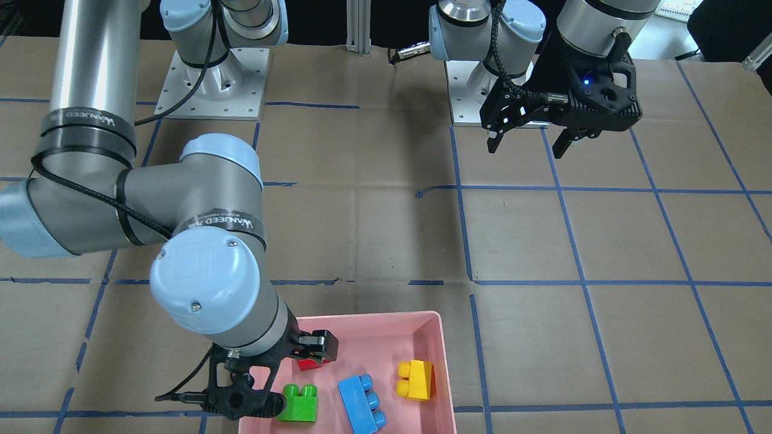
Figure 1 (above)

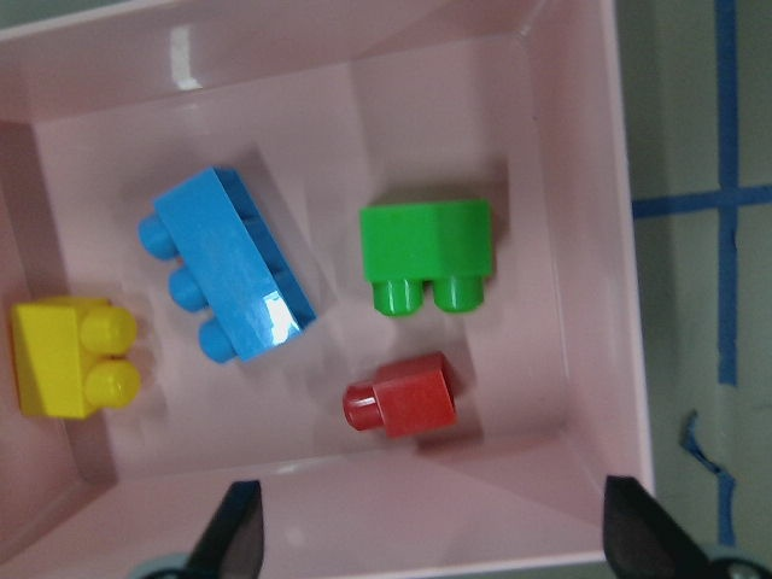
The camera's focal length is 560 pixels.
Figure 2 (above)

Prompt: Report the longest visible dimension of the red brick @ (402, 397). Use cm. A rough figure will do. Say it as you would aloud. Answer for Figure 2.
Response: Six centimetres

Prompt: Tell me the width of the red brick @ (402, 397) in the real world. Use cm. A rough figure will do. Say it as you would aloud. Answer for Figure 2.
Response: Four centimetres

